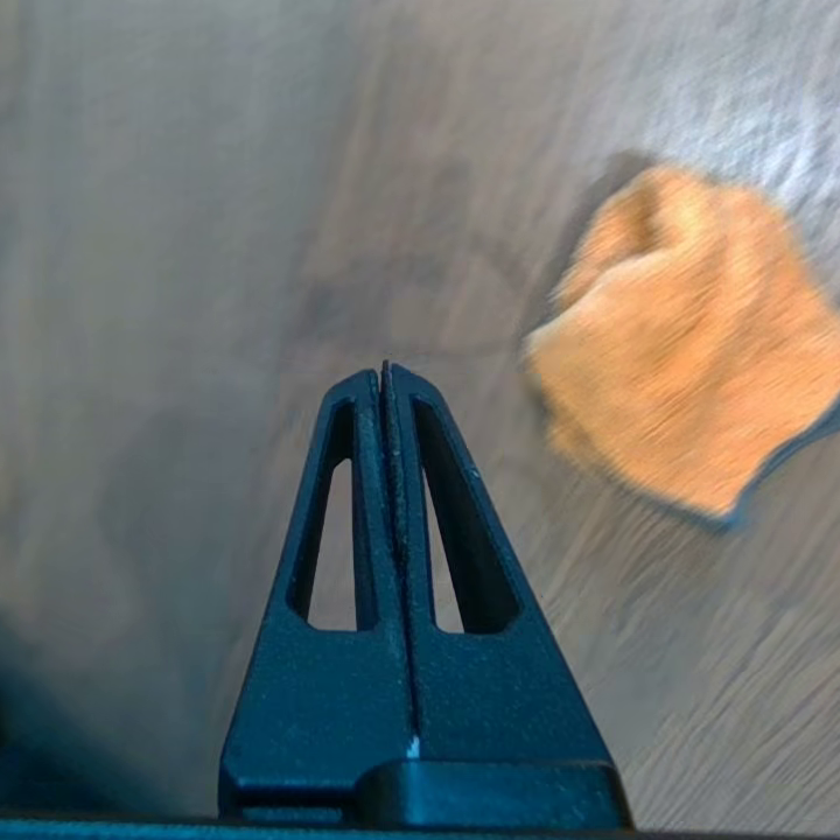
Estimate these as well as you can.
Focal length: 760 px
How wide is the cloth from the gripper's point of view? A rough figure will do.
5 in
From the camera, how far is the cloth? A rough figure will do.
12 in
